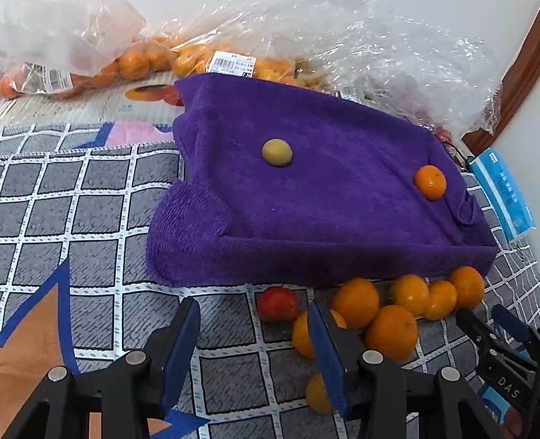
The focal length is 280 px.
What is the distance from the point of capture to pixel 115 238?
0.519 feet

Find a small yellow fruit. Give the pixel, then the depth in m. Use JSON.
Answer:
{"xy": [319, 394], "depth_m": 0.125}

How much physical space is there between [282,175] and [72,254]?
0.575 ft

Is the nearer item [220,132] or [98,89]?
[220,132]

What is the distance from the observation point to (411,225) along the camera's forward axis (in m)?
0.25

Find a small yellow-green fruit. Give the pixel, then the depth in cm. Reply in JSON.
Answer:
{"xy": [277, 152], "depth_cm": 22.6}

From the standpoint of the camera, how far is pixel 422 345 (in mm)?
179

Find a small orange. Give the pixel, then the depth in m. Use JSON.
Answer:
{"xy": [430, 181], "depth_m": 0.276}

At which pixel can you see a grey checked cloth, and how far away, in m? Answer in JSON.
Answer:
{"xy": [35, 238], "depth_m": 0.139}

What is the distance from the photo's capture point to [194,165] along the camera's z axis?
17.3 centimetres

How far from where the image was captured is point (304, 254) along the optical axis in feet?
0.52

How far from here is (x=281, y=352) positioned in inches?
5.91

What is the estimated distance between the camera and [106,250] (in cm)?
15.2

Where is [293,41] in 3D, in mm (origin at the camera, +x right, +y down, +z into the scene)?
(34, -236, 307)

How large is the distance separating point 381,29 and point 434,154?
18.8 centimetres

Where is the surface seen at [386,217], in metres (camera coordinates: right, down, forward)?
(0.112, -0.003, 0.247)

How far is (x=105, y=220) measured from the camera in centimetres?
16.4

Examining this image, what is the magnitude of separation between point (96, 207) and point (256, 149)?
145mm

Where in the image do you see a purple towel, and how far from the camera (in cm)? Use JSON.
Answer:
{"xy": [330, 193], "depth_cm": 23.9}

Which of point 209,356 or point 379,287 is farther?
point 379,287

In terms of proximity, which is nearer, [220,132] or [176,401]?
[176,401]

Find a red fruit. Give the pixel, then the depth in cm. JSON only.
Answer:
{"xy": [277, 304], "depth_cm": 15.0}

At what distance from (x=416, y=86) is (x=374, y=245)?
0.27 metres
